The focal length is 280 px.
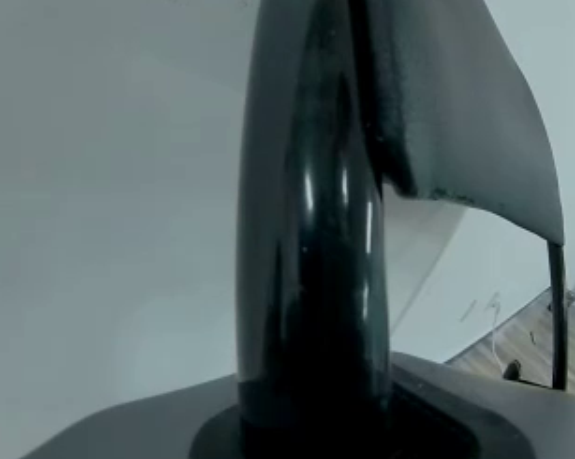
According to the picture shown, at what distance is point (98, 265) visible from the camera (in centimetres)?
20.1

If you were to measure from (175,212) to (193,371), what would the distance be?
0.669ft

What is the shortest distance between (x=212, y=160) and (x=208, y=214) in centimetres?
4.3

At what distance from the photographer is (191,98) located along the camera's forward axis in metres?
0.17

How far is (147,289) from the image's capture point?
0.754 feet

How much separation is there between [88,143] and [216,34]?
101mm

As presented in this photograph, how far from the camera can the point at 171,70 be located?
153 mm

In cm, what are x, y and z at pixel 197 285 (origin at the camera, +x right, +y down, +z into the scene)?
(-8.0, 4.9, 24.9)

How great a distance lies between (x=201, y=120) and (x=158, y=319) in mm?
178

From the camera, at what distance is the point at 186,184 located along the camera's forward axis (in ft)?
0.65

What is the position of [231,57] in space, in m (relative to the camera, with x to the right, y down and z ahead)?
(-0.038, -0.106, 0.161)

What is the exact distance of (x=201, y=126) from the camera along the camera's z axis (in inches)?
7.09

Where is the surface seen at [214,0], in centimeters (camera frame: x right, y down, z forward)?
(-4.8, -13.2, 13.9)

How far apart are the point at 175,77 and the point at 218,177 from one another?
7.3 centimetres

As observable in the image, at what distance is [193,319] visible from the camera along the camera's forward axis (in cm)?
26.8

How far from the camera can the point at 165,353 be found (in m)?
0.28

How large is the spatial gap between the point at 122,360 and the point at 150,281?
0.10m

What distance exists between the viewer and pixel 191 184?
0.20 m
